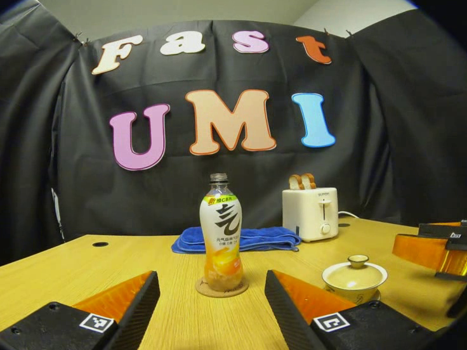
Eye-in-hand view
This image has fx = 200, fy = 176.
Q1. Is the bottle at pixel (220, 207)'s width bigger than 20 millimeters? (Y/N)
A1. Y

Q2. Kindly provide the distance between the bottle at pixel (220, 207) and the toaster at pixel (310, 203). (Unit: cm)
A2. 34.2 centimeters

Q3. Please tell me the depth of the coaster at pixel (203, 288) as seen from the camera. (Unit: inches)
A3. 11.4 inches

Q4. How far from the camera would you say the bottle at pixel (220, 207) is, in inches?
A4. 10.5 inches

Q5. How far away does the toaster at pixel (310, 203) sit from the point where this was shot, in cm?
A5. 49.6 centimeters

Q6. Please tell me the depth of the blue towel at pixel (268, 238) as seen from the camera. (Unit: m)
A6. 0.498 meters

